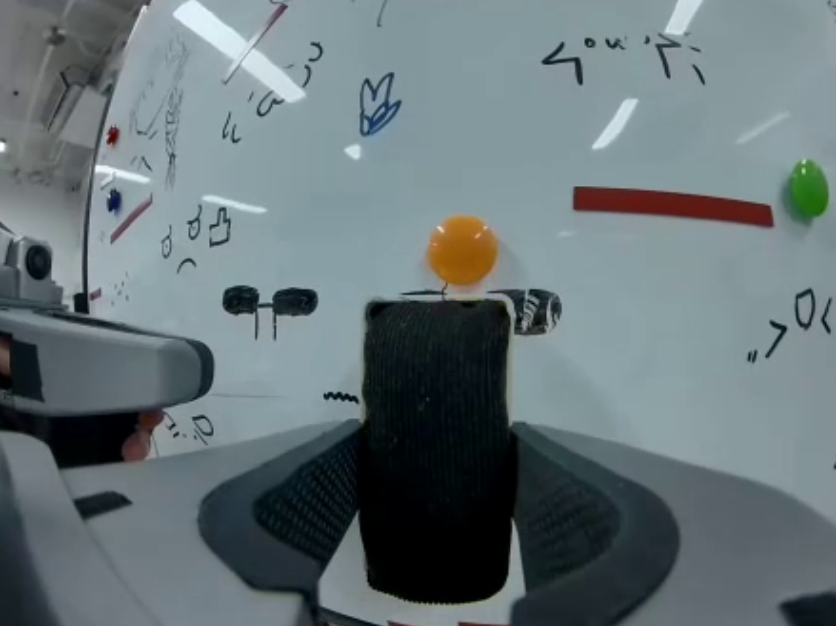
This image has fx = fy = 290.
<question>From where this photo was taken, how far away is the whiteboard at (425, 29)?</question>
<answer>Roughly 13.1 centimeters</answer>
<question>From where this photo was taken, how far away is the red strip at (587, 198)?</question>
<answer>Roughly 11.3 centimeters</answer>
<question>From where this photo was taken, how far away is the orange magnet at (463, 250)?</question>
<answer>Roughly 11.8 centimeters</answer>
